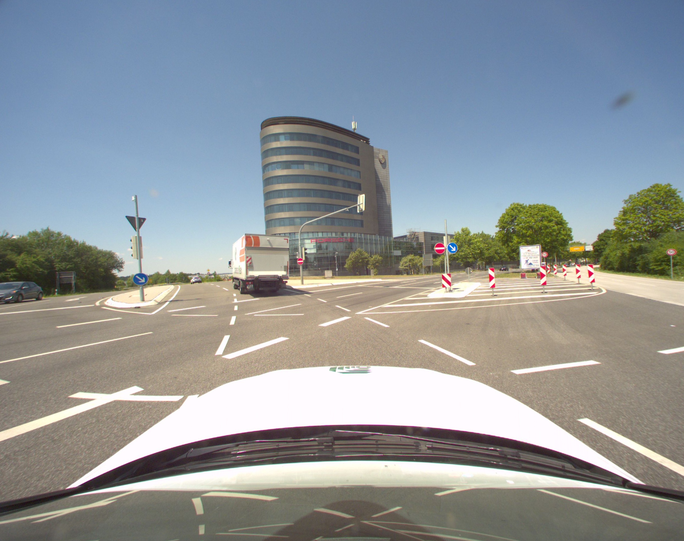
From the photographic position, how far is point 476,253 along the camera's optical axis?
256 ft

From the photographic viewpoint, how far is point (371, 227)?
76431mm

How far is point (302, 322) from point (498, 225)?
55468 mm

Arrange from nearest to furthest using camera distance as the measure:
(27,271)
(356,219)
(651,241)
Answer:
(651,241), (27,271), (356,219)

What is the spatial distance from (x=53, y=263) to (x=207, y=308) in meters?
57.8

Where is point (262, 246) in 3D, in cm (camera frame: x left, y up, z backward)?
(472, 125, -1442)

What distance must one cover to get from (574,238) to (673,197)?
1208 centimetres

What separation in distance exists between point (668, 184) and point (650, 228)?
633cm

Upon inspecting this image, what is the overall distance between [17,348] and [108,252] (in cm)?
8630

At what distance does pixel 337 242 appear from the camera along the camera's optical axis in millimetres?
55356

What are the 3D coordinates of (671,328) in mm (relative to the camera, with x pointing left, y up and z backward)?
(-7343, -1319, -5782)

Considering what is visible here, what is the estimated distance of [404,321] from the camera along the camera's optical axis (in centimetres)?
740

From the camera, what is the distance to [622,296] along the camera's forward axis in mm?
11194

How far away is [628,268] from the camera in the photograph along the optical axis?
136 feet

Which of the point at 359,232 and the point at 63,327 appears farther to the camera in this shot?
the point at 359,232

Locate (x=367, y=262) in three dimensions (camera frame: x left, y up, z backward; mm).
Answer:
(-4387, 1401, -52768)

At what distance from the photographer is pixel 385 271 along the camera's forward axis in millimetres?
70341

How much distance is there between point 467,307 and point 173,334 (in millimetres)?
9673

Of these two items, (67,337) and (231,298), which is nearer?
(67,337)

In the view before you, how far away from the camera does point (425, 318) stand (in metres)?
7.88

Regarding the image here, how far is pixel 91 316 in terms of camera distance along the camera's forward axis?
9630 mm

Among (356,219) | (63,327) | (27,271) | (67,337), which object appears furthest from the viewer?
(356,219)
